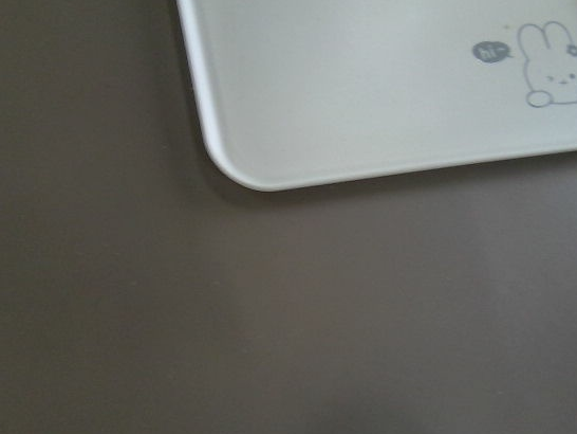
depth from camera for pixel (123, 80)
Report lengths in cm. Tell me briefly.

Measured from the camera, pixel (123, 80) is 30.0 cm away.

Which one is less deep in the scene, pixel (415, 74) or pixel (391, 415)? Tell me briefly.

Between pixel (391, 415) and pixel (415, 74), the nearer to the camera turns out to be pixel (391, 415).

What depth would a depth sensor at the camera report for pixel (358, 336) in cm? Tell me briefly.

The range from the camera to pixel (358, 336) is 27.8 cm.

